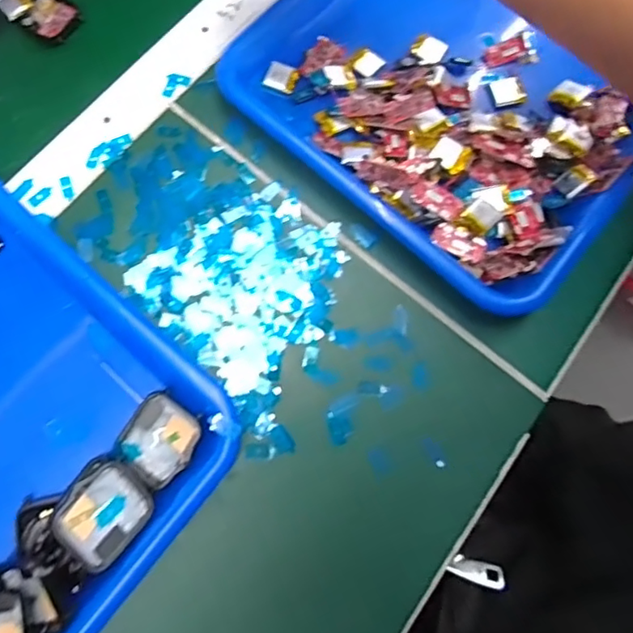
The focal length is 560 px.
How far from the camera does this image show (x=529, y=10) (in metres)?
0.283

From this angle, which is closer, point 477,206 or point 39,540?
point 39,540

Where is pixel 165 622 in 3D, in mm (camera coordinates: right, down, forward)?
(-80, 152, 311)

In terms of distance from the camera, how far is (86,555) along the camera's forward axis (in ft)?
0.946

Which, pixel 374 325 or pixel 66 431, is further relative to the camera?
pixel 66 431

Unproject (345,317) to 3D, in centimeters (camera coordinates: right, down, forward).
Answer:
(1.5, -0.3, 34.9)

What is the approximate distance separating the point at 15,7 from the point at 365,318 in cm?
32.2

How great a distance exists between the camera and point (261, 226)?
0.350m

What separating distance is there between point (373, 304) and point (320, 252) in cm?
4.5

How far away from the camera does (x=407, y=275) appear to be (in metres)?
0.359

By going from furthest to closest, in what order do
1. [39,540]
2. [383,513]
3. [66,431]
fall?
1. [66,431]
2. [383,513]
3. [39,540]

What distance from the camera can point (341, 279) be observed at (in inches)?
13.82

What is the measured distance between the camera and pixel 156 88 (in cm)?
35.2

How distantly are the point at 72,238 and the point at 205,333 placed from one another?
0.340 feet

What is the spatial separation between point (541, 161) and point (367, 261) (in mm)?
127

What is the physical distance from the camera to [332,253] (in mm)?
353

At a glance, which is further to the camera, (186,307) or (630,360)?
(630,360)

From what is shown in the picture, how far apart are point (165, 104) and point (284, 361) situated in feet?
0.621

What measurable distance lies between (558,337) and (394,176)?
13.9cm

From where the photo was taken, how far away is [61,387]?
42.8cm

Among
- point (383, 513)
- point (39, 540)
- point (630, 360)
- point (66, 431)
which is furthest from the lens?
point (630, 360)

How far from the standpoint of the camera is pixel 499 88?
14.77 inches

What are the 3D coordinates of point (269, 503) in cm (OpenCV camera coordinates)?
(-2.9, 9.9, 33.3)
